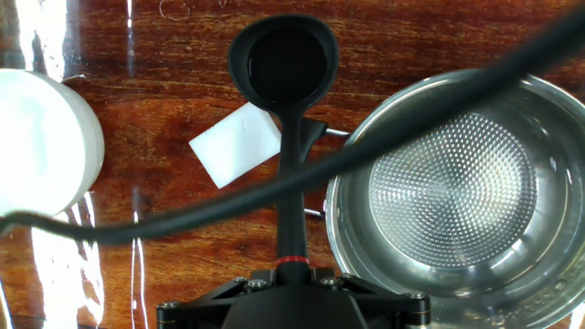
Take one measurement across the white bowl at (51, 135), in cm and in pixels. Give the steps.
Physical span ~ 16.8 cm
Edges: (52, 79), (52, 215)
Span in pixels = 215 - 79 = 136 px
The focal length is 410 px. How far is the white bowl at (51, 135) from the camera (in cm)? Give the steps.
Depth = focal length * physical span / span in pixels = 410 * 16.8 / 136 = 50.6 cm
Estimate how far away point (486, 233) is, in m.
0.496
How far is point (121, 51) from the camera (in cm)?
53.0
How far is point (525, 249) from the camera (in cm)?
48.2
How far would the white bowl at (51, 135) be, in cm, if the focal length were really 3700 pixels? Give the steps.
Depth = focal length * physical span / span in pixels = 3700 * 16.8 / 136 = 457.1 cm
